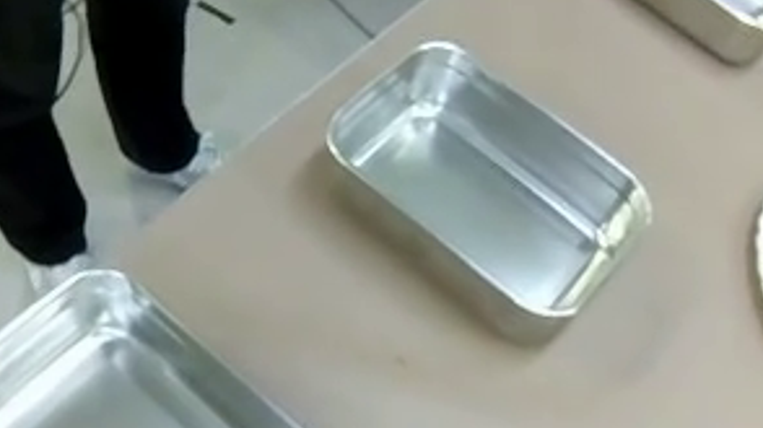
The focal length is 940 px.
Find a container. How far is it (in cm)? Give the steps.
Location: (473, 177)
Edges: (367, 89), (602, 281)
Span in pixels = sqrt((602 - 367)^2 + (281 - 89)^2) = 303 px
Physical span ≈ 18.9 cm
Depth = focal length * physical span / span in pixels = 940 * 18.9 / 303 = 58.6 cm
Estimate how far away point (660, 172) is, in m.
0.622
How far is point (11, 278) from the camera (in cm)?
157.4
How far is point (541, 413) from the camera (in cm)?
53.0
